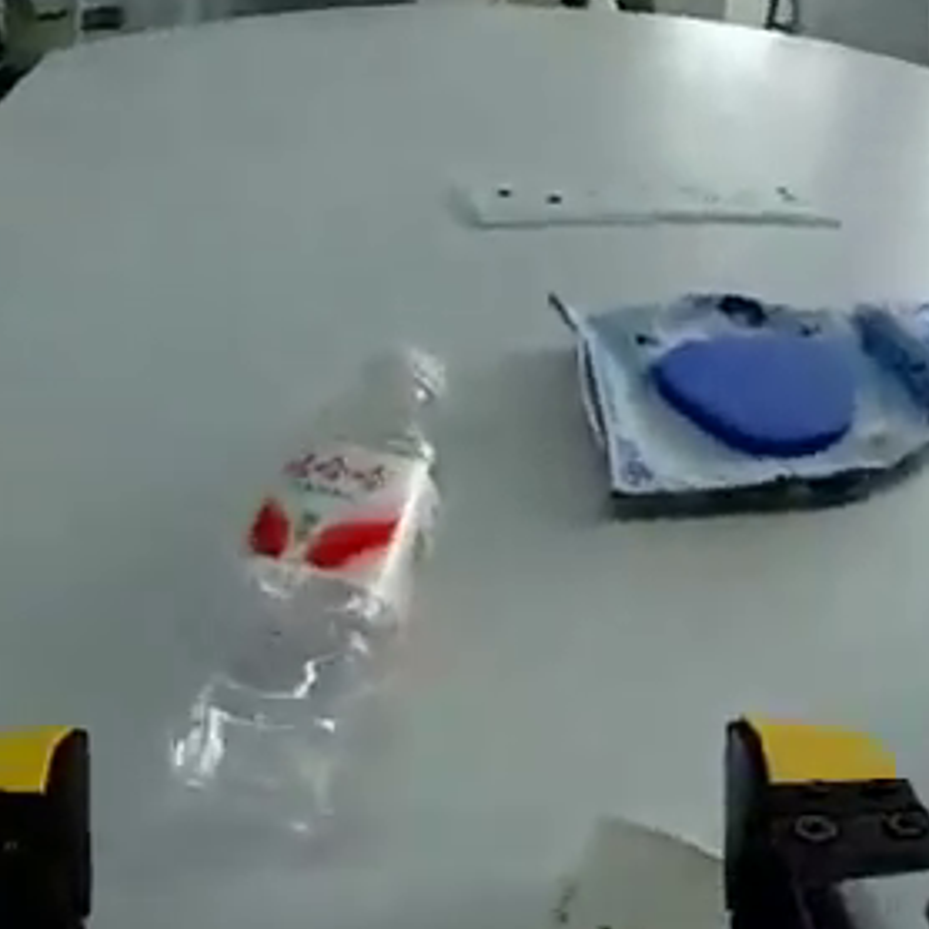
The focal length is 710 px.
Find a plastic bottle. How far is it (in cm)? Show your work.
Location: (339, 533)
Endpoints: (245, 555), (406, 609)
Apparent span = √((406 - 245)² + (609 - 555)²) = 170 px
Actual span ≈ 4.8 cm
Depth = focal length · actual span / apparent span = 710 · 4.8 / 170 = 20.0 cm
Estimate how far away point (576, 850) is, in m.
0.180
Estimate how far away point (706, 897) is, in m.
0.120
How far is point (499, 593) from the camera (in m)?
0.245
